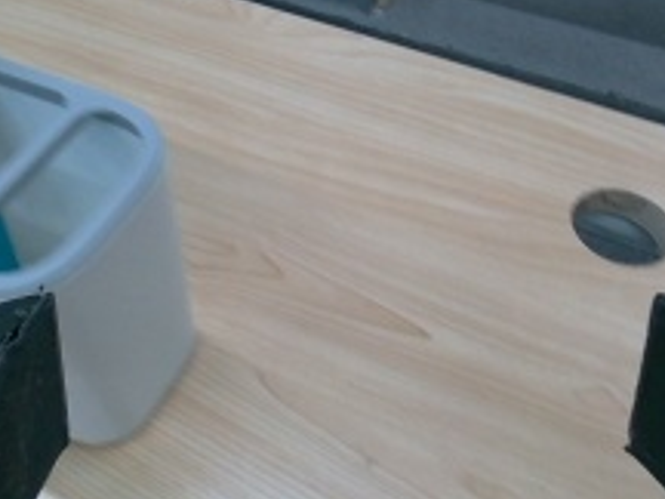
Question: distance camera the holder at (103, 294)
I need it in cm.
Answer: about 18.8 cm

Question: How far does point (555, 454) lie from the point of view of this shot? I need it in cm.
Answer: about 26.2 cm

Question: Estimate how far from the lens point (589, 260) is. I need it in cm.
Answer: about 32.4 cm

